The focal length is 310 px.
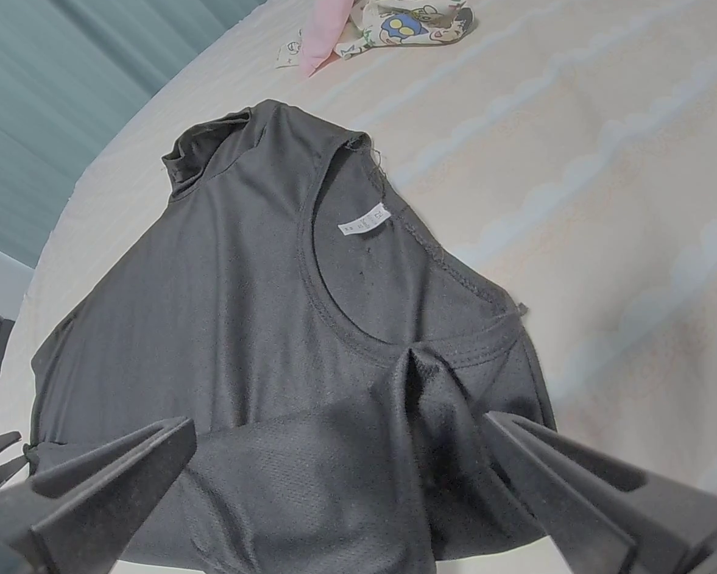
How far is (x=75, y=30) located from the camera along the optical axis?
797 millimetres

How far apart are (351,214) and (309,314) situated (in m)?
0.070

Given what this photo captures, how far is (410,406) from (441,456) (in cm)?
2.4

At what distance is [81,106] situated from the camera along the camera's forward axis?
3.516ft

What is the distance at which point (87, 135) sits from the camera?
1196 mm

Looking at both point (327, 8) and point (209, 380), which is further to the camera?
point (327, 8)

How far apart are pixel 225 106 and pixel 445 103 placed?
37.5 centimetres

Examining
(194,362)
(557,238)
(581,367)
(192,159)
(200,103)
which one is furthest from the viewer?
(200,103)

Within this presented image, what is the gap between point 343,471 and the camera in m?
0.131

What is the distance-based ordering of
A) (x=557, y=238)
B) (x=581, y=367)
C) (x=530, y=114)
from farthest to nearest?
(x=530, y=114), (x=557, y=238), (x=581, y=367)

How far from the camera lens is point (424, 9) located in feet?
0.765

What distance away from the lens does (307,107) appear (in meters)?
0.293

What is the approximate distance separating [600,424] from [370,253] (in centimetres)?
13.8

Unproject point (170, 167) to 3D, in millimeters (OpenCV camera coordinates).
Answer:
(-222, -140, 319)

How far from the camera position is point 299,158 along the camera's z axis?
0.250 metres

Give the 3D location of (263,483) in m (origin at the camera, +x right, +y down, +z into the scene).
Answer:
(-0.046, 0.099, 0.140)

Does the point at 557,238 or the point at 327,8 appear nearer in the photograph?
the point at 557,238

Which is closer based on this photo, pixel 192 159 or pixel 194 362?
pixel 194 362

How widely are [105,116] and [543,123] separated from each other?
1.869m

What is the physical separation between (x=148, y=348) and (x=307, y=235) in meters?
0.175

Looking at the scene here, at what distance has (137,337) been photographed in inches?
10.01

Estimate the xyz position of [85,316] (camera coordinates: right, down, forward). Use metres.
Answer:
(-0.377, 0.048, 0.346)

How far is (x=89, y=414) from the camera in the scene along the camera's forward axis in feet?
0.808
